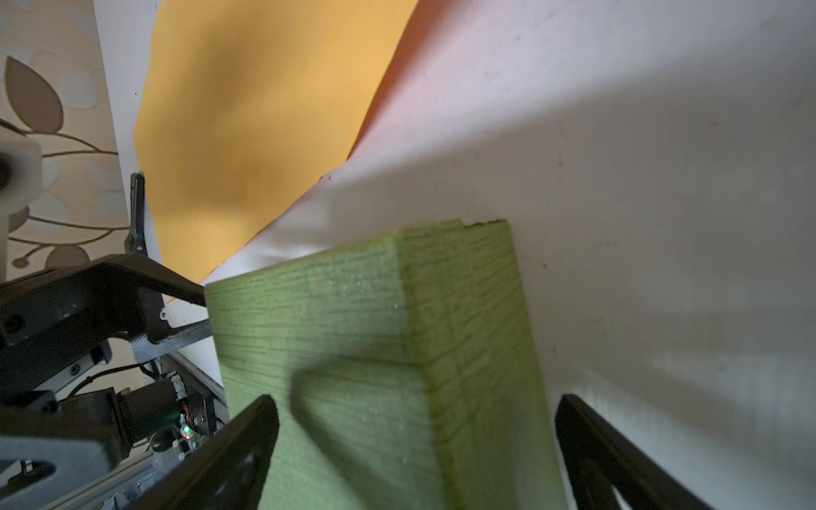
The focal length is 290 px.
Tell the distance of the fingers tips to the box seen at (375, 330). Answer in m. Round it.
0.04 m

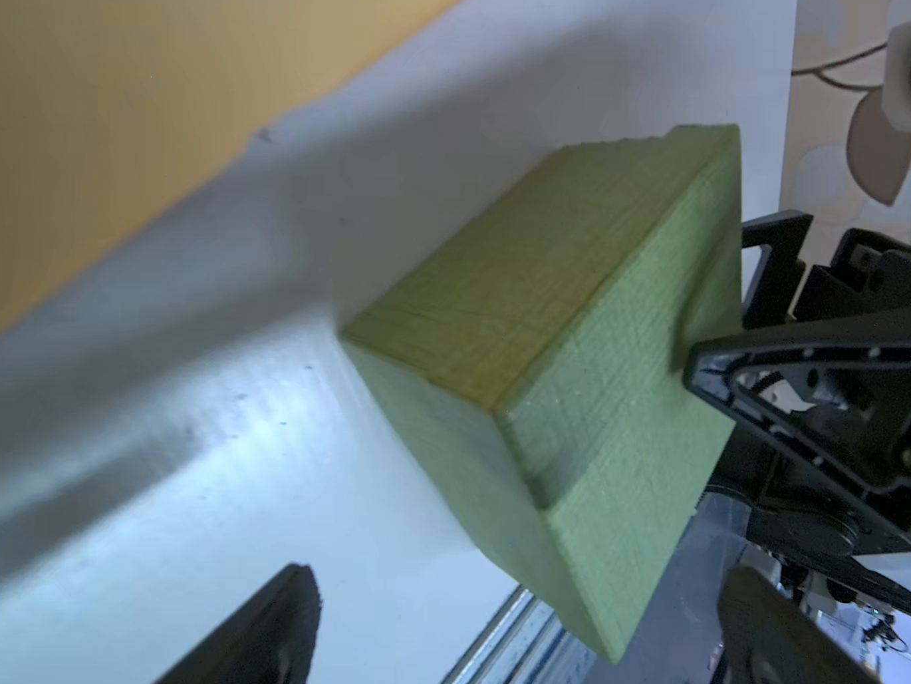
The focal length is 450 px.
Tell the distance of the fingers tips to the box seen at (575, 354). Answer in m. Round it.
0.05 m

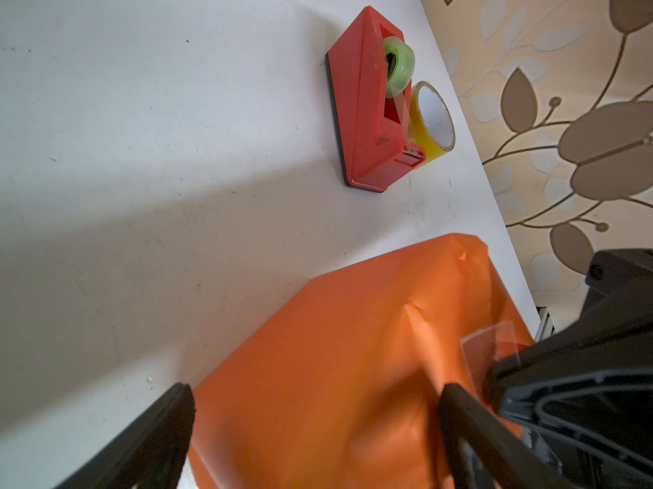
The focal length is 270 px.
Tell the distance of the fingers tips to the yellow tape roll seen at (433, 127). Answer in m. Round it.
0.34 m

